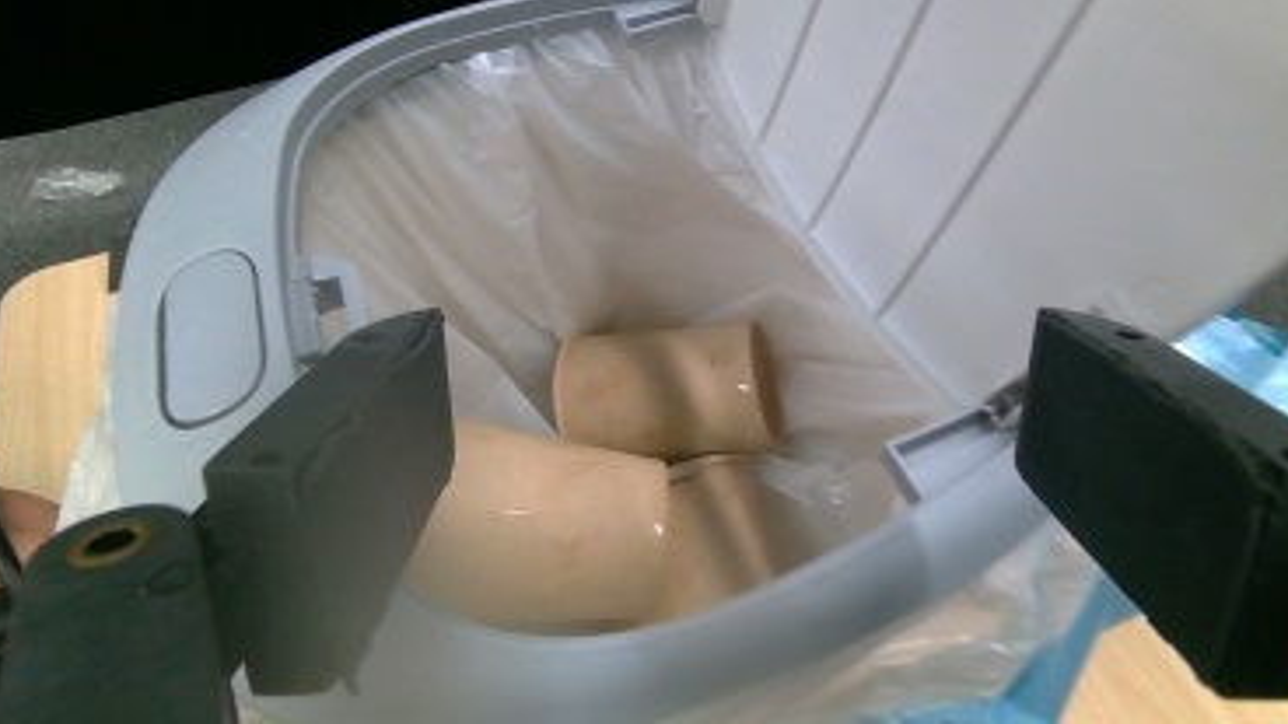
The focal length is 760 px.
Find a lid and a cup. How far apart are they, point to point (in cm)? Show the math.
Lid: at (1069, 78), depth ≈ 13.1 cm
Cup: at (666, 393), depth ≈ 31.1 cm
Difference in the image plane ≈ 10.3 cm
Depth difference = 31.1 - 13.1 = 18.0 cm
Total distance = √(difference in the image plane² + depth difference²) = √(10.3² + 18.0²) = 20.7 cm
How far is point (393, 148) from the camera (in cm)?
22.7
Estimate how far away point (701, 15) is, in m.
0.225
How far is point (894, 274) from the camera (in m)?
0.182
